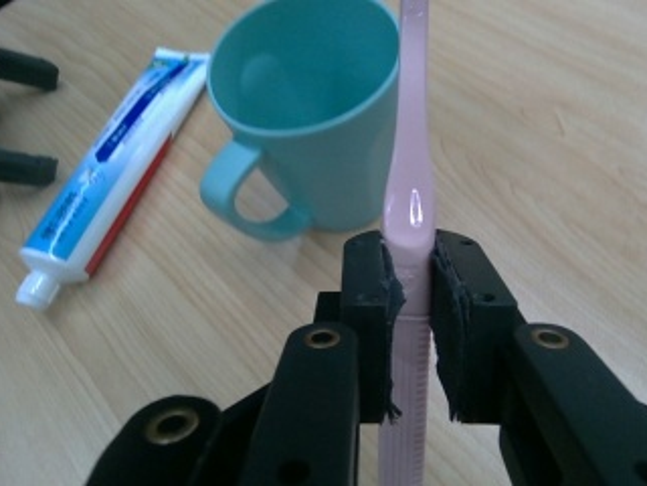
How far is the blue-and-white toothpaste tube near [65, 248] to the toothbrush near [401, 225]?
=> 23.5 cm.
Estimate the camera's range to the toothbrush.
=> 9.3 cm.
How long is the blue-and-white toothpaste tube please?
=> 20.9 cm.
